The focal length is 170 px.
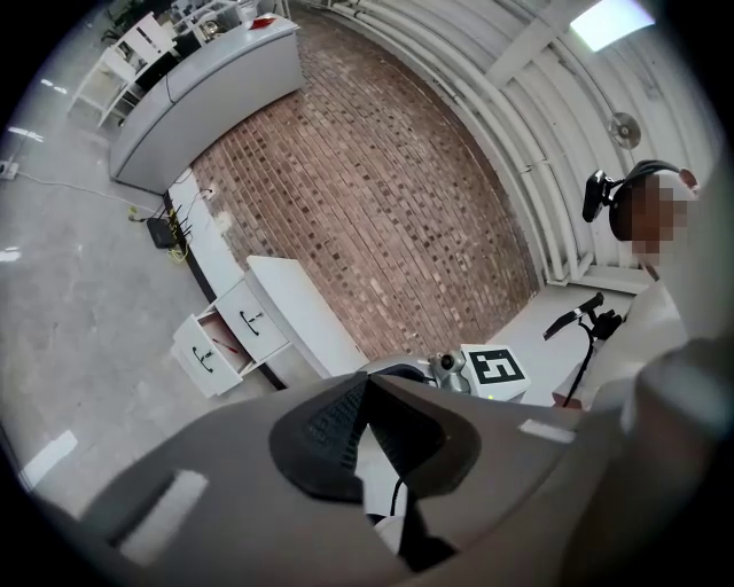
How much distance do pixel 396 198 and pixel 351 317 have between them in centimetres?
88.1

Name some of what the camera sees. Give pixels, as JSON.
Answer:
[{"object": "open drawer", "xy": [201, 358]}]

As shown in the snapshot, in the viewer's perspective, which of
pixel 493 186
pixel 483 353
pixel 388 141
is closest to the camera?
pixel 483 353

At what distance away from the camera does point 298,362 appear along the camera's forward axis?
1130 millimetres

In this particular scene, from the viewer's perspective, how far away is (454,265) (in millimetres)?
1216

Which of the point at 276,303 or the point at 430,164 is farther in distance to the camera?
the point at 430,164

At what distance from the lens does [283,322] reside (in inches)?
24.10

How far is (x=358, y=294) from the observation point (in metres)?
1.178

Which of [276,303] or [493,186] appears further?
[493,186]

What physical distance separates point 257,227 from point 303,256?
39.5 cm

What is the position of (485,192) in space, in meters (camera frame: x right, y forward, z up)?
(0.988, 1.157, 0.831)

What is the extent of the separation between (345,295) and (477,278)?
104.5 centimetres

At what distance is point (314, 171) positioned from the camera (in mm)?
1023

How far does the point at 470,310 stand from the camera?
1.287 metres

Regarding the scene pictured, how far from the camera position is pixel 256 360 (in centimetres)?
62.7

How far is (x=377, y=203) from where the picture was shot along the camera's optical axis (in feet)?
3.603

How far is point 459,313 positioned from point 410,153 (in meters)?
1.291

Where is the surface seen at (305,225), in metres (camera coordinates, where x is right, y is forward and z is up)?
(-0.404, 1.074, 0.443)
